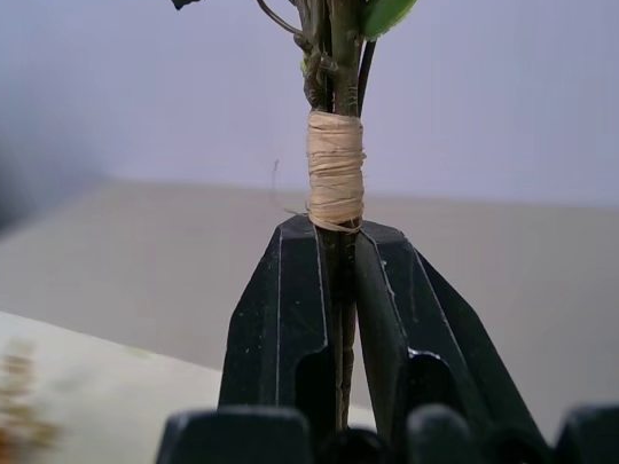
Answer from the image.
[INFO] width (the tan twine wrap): 0.4 inches.
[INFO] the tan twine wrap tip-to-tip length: 0.9 inches.
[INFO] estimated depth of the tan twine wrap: 3.6 inches.
